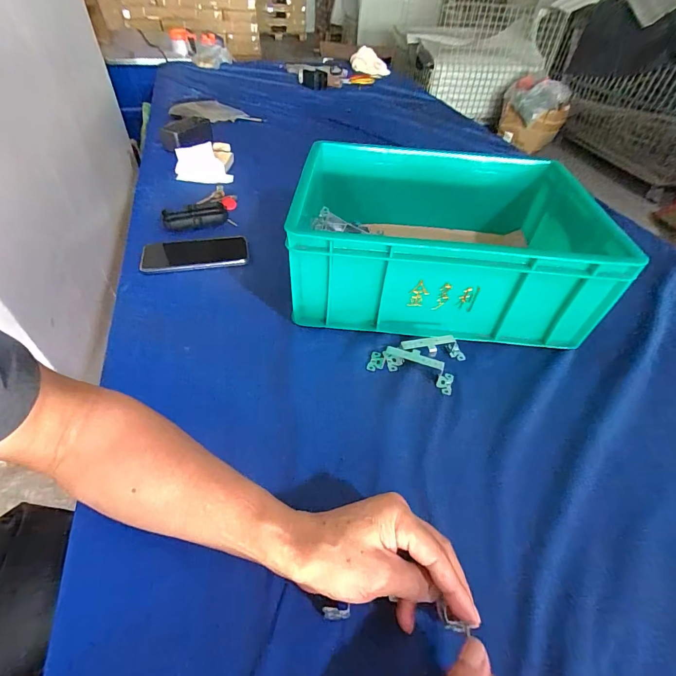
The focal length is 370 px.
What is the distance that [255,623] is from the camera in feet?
0.954

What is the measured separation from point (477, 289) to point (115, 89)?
1.991 m

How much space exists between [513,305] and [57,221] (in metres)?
1.170

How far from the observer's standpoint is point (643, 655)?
27.8 centimetres

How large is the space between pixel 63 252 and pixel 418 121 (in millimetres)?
1184

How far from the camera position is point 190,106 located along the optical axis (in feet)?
3.484

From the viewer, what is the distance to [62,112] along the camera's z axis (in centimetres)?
109.5

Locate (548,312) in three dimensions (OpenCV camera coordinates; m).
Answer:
(0.265, -0.032, 0.464)

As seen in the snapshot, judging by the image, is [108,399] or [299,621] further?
[108,399]

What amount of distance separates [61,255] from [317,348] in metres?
0.938

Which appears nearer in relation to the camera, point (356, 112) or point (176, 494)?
point (176, 494)

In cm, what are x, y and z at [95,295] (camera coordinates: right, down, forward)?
(-72.5, -12.7, 110.0)

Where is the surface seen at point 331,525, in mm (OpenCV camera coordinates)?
(-5, 137, 268)

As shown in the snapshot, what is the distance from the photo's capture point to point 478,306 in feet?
1.526

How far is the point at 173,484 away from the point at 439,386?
304 millimetres

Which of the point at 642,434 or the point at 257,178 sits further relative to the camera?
the point at 257,178

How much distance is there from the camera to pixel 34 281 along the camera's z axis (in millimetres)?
928

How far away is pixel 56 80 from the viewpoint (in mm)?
1060

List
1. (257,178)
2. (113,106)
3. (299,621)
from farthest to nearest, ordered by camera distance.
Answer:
(113,106), (257,178), (299,621)

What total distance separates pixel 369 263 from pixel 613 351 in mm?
363

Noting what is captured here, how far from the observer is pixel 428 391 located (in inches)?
17.55

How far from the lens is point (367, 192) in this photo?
0.655 meters

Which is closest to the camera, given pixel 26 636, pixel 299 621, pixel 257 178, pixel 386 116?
pixel 299 621
